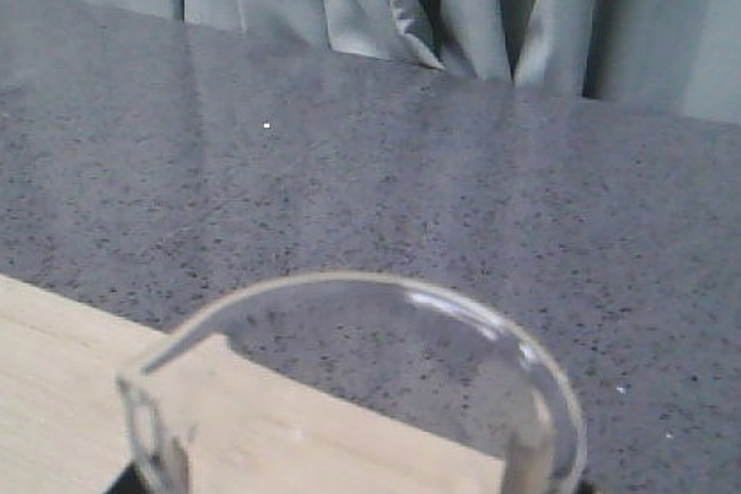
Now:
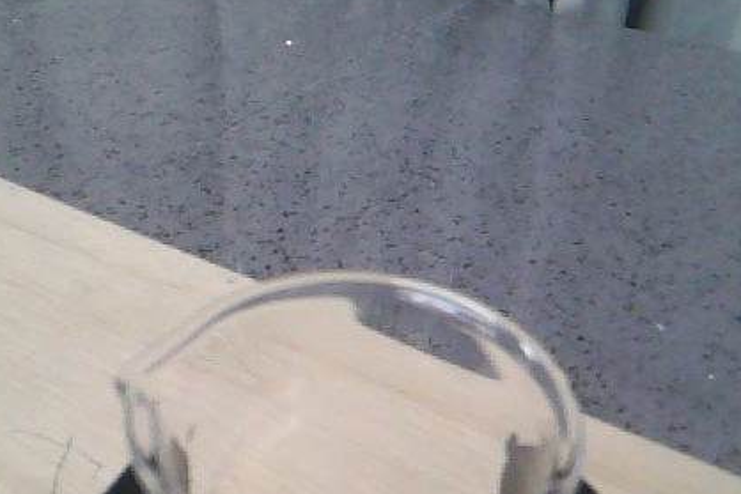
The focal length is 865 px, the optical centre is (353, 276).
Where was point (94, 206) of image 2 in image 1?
[87, 295]
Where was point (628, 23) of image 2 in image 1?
[585, 94]
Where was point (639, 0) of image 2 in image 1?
[594, 72]
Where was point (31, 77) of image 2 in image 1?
[21, 169]
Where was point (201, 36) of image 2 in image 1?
[182, 122]
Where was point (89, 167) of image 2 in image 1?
[80, 256]
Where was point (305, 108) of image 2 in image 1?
[283, 189]
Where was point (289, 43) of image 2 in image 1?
[267, 126]
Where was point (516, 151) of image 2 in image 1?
[483, 223]
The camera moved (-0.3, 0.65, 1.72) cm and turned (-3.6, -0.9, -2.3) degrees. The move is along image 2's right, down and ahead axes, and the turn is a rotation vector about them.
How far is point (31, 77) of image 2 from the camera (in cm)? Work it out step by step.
Match in image 1: (21, 169)
Lens distortion: small
With the camera's turn undone = (21, 169) rotated by (3.6, 0.9, 2.3) degrees = (39, 101)
Parallax in y = 101 - 77 = 24 px
Pixels from centre = 101 - 276 = -175 px
Depth = (focal length · move down - pixels from centre · move ahead) / parallax = (865 · 0.65 - (-175) · 1.72) / 24 = (562.25 - (-301)) / 24 = 863.25 / 24 = 36.0 cm
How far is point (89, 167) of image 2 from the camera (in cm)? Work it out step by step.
Match in image 1: (80, 256)
Lens distortion: small
With the camera's turn undone = (80, 256) rotated by (3.6, 0.9, 2.3) degrees = (96, 191)
Parallax in y = 191 - 167 = 24 px
Pixels from centre = 191 - 276 = -85 px
Depth = (focal length · move down - pixels from centre · move ahead) / parallax = (865 · 0.65 - (-85) · 1.72) / 24 = (562.25 - (-146.2)) / 24 = 708.45 / 24 = 29.5 cm
